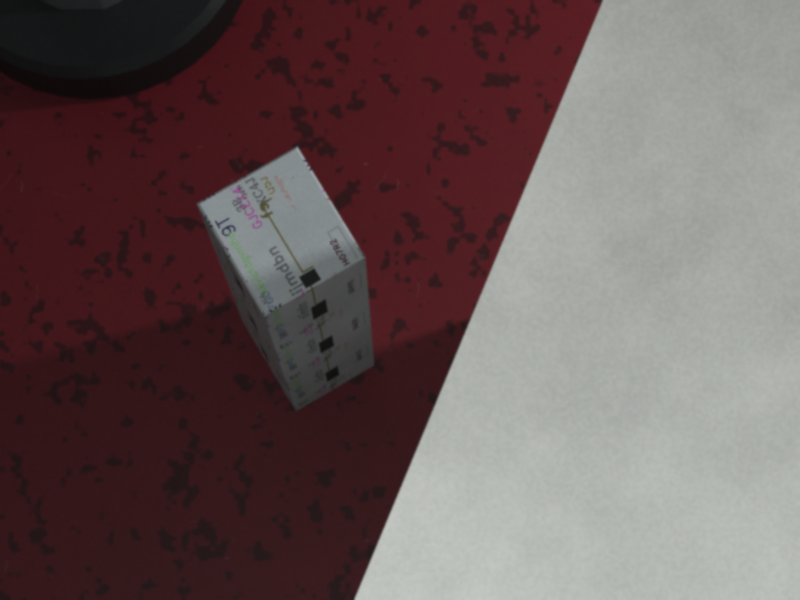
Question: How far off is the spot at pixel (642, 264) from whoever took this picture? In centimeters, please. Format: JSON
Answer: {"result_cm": 35}

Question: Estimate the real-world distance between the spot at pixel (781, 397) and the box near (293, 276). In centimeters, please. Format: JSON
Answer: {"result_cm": 30}

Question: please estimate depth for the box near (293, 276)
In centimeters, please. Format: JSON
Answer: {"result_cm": 63}

